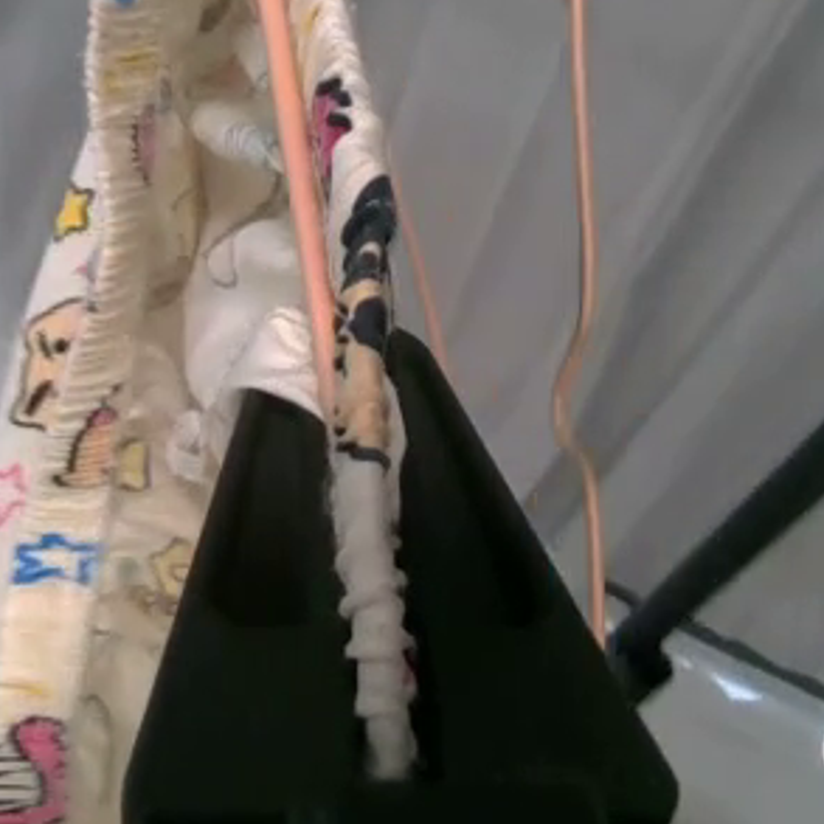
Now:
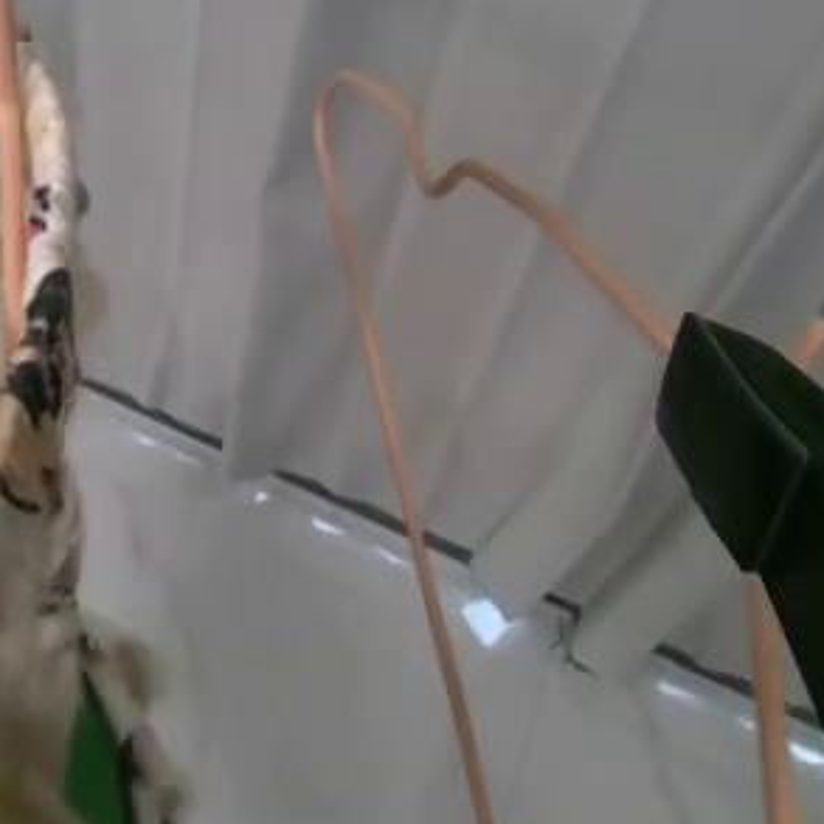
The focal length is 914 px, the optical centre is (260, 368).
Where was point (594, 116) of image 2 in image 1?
[549, 73]
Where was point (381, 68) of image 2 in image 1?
[370, 31]
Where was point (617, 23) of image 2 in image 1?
out of view
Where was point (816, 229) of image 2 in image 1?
[732, 172]
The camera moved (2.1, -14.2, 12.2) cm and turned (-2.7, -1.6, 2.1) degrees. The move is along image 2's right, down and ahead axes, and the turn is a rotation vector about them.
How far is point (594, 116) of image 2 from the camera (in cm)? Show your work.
In image 1: (549, 73)
Lens distortion: small
Without the rotation = (549, 73) rotated by (2.7, 1.6, -2.1) degrees = (570, 10)
Shift in y = 10 - 116 = -106 px
Pixels from centre = 10 - 368 = -358 px
Depth = (focal length · move down - pixels from centre · move ahead) / shift = (914 · (-14.2) - (-358) · 12.2) / (-106) = (-12978.8 - (-4367.6)) / (-106) = -8611.2 / (-106) = 81.2 cm
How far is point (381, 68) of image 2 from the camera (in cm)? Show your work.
In image 1: (370, 31)
Lens distortion: small
Without the rotation = (370, 31) rotated by (2.7, 1.6, -2.1) degrees = (385, -25)
Shift in y = -25 - 68 = -93 px
Pixels from centre = -25 - 368 = -393 px
Depth = (focal length · move down - pixels from centre · move ahead) / shift = (914 · (-14.2) - (-393) · 12.2) / (-93) = (-12978.8 - (-4794.6)) / (-93) = -8184.2 / (-93) = 88.0 cm
